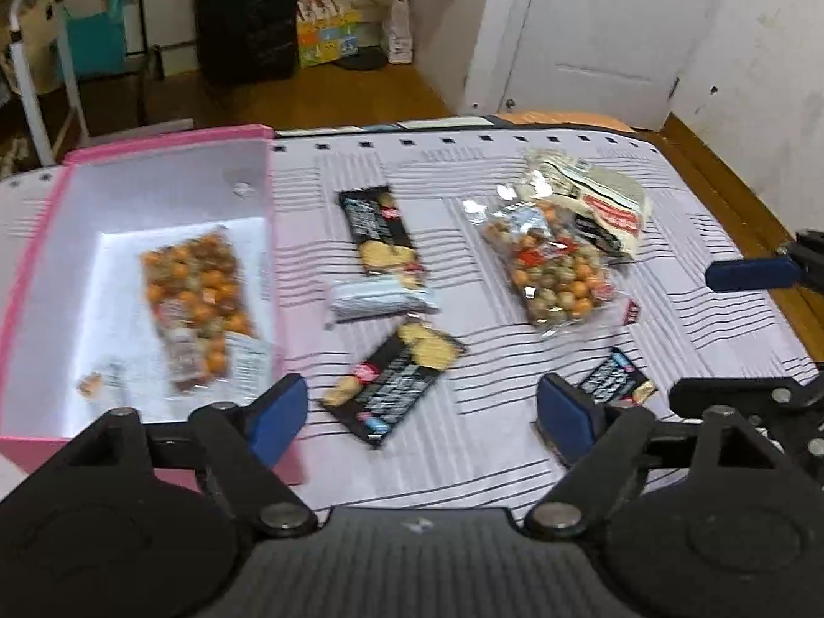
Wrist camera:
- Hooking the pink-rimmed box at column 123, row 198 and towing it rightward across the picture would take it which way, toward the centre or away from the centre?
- Toward the centre
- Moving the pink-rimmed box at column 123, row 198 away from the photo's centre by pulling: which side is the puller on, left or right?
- Left
